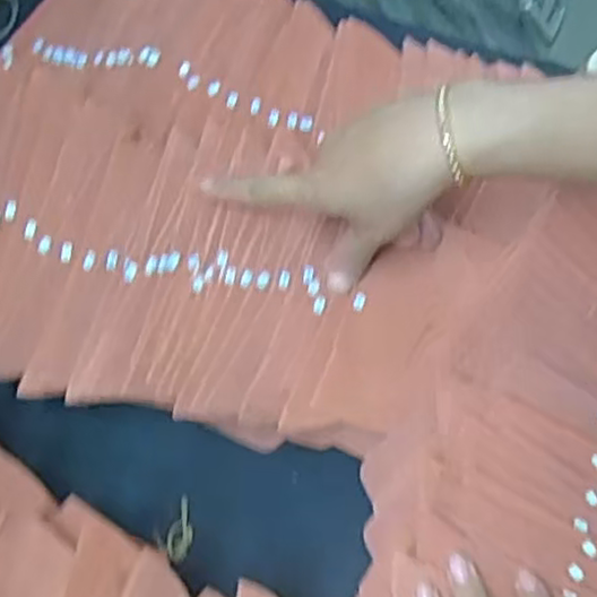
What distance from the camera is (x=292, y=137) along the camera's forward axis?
1.641 ft

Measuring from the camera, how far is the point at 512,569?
431 millimetres

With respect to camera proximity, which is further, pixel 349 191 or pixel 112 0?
pixel 112 0

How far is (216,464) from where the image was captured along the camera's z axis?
0.500 meters

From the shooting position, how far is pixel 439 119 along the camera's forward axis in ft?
1.245

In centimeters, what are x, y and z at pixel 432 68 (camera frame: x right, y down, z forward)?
(9.3, -16.0, 54.9)

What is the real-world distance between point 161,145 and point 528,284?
0.230 metres

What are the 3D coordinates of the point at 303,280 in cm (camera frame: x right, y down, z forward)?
(0.3, -1.0, 46.6)

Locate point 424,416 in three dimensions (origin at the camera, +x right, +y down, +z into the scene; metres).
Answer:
(0.071, 0.066, 0.454)

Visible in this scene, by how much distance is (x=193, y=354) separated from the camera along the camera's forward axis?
0.466 meters

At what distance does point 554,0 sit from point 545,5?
12 millimetres

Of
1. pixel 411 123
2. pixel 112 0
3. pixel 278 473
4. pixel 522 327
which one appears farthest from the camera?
pixel 112 0

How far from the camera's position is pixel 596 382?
0.449 meters

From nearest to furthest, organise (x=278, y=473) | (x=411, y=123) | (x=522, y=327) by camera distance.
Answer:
(x=411, y=123) < (x=522, y=327) < (x=278, y=473)

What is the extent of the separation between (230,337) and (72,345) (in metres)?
0.095

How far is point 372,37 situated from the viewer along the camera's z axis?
1.796ft

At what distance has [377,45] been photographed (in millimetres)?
547

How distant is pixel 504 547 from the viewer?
432 millimetres

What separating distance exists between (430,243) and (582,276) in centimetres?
8.8

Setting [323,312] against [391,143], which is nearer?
[391,143]

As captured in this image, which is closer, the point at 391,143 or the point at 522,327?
the point at 391,143

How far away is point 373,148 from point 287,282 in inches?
4.12

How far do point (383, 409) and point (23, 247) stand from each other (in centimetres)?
24.0
